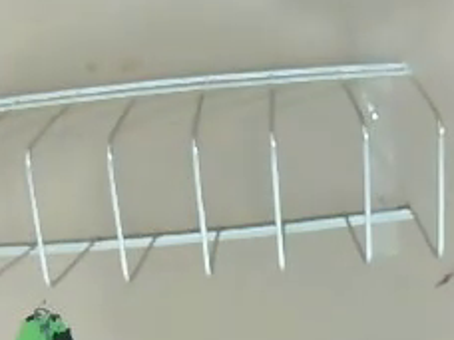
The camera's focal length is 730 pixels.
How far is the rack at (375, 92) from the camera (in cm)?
43.0
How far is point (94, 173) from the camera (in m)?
0.407
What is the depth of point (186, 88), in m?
0.395
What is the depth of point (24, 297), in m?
0.427
